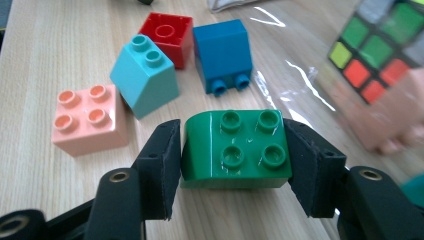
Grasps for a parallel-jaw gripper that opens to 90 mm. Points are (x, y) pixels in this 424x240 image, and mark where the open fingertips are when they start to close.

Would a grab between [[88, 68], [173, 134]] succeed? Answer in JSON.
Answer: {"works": true}

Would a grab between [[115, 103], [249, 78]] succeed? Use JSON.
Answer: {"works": false, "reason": "finger_hits_object"}

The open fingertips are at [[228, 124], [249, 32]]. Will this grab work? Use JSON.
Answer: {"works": true}

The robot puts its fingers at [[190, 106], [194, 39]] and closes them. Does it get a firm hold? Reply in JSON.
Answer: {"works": false, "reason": "slips"}

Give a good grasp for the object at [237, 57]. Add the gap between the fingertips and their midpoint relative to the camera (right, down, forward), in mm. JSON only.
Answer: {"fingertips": [[188, 78], [257, 66]], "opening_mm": 47, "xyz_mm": [8, -32, 145]}

